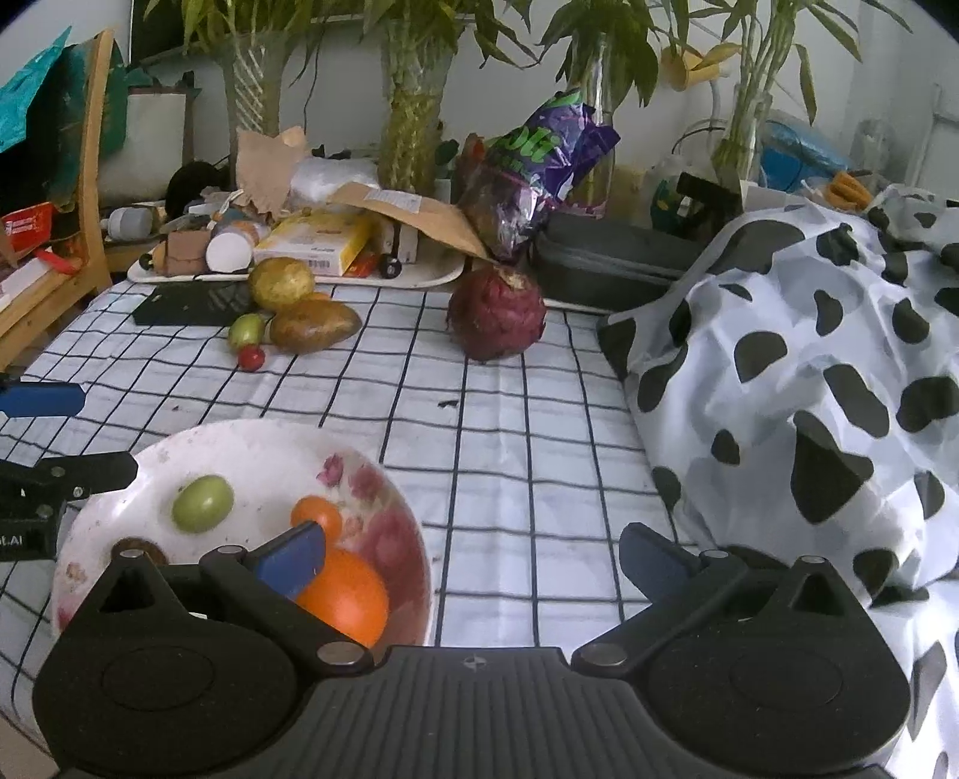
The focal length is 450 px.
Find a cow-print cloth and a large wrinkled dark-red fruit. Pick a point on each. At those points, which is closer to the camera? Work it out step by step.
Cow-print cloth: pixel (790, 382), depth ≈ 27.3 cm
Large wrinkled dark-red fruit: pixel (497, 309), depth ≈ 32.6 cm
Depths: 27.3 < 32.6
Closer to the camera: cow-print cloth
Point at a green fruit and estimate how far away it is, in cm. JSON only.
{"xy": [204, 501], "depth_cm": 20.1}
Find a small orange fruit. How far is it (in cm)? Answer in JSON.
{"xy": [331, 515], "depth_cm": 20.7}
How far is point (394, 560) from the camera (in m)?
0.21
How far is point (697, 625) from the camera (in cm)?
6.4
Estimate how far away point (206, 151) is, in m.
0.83
